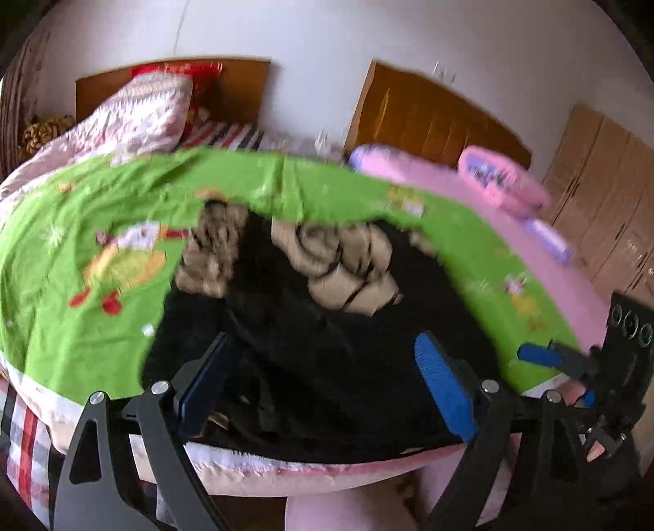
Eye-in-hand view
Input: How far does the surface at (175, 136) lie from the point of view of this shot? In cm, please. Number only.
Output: 82.4
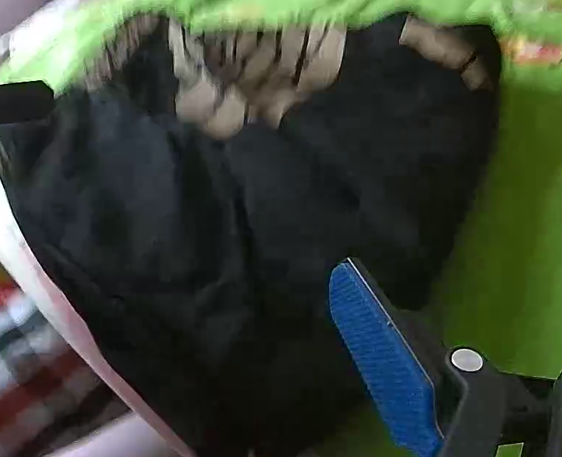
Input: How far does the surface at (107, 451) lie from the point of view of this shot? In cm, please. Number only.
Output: 29.1
